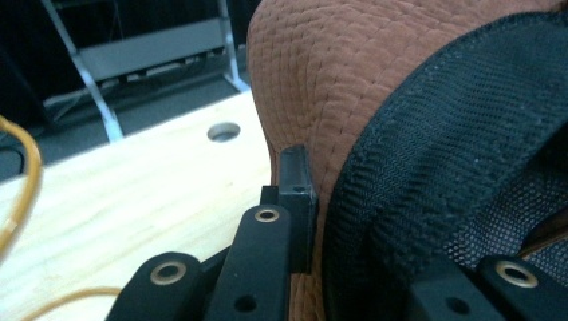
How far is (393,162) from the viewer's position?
0.220ft

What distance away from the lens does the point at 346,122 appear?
86mm

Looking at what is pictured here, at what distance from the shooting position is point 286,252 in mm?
62

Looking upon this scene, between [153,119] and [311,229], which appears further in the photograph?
[153,119]

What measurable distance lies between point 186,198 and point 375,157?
12.22 inches

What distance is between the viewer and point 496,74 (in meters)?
0.07

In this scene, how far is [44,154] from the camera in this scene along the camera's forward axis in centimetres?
136.8

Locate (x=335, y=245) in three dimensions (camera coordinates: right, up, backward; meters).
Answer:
(0.013, -0.021, -0.072)

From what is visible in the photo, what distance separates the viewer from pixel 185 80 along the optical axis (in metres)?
1.93

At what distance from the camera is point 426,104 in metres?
0.07

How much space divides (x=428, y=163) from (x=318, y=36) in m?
0.06

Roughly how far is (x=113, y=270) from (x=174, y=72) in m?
1.99

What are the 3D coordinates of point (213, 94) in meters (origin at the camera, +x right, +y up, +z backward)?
(-0.431, 0.408, -1.777)

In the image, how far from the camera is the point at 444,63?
0.233ft

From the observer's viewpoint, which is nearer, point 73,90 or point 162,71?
point 73,90

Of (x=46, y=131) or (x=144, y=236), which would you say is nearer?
(x=144, y=236)

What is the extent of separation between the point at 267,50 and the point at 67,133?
5.759 ft
